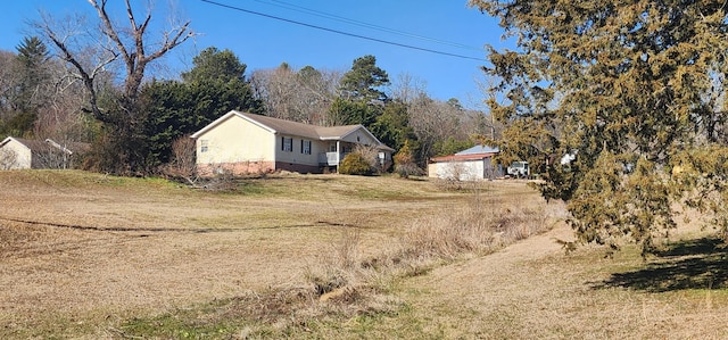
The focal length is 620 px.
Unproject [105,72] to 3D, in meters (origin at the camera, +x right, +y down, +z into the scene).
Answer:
(-16.40, -6.20, 39.53)

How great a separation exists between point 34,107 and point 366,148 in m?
29.0

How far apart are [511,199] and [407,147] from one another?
27.4m

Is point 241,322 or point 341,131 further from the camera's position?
point 341,131

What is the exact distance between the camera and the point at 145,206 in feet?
75.0

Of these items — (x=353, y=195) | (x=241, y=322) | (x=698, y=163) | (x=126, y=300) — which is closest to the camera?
(x=698, y=163)

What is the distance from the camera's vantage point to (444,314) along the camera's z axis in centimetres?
905

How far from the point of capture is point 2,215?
57.1 ft

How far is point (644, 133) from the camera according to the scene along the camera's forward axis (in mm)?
7762

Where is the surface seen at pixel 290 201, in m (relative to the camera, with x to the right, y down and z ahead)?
(-3.45, 1.50, 29.36)

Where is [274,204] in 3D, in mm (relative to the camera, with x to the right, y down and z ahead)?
(-3938, 1505, 27516)

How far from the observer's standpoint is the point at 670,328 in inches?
285

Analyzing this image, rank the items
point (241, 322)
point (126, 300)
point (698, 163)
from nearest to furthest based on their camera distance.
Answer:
point (698, 163) → point (241, 322) → point (126, 300)

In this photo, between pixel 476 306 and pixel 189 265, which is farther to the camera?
pixel 189 265

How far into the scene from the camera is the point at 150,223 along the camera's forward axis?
19.2 meters

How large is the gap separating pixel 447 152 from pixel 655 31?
53131 millimetres

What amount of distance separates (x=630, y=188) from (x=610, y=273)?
466 centimetres

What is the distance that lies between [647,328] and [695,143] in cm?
228

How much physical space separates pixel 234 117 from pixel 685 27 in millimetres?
42298

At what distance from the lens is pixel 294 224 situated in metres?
20.7

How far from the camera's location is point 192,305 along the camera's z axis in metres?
9.78

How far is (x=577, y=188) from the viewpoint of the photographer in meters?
8.41

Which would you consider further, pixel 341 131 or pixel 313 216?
pixel 341 131
